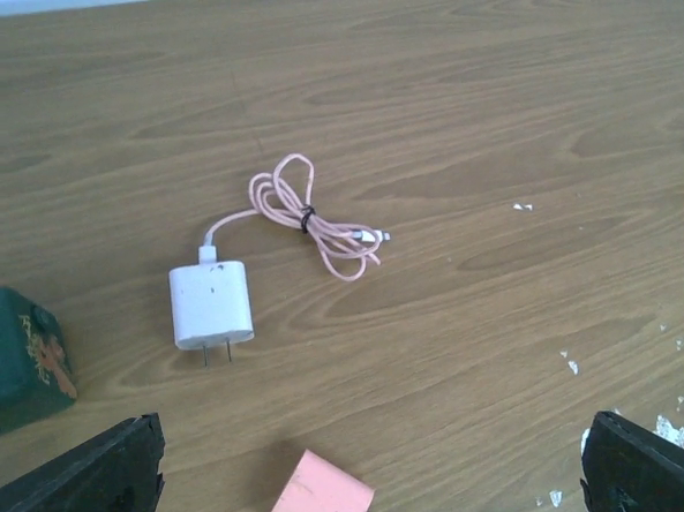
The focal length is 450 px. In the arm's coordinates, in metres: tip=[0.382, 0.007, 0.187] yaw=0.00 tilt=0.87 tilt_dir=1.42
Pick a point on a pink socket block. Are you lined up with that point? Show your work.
Pink socket block: pixel (321, 507)
Going straight down, the gripper lands at: (320, 463)
Error right in the picture ≈ 0.001 m
Error up in the picture ≈ -0.020 m
Picture right, in the arm's axes = (cos(yaw), sin(yaw)) = (cos(0.00), sin(0.00)) = (1.000, 0.000)
Picture up, in the arm's axes = (-sin(yaw), cos(yaw)) = (0.000, 1.000)
Move = error right × picture right + error up × picture up = 0.001 × (1.000, 0.000) + (-0.020) × (0.000, 1.000) = (0.001, -0.020) m
Target = tip + move = (0.382, 0.007) + (0.001, -0.020) = (0.383, -0.013) m
Distance to move = √(0.001² + (-0.020)²) = 0.02002 m
Lined up (within 0.02 m)? 0.02002 ≥ 0.02, so no
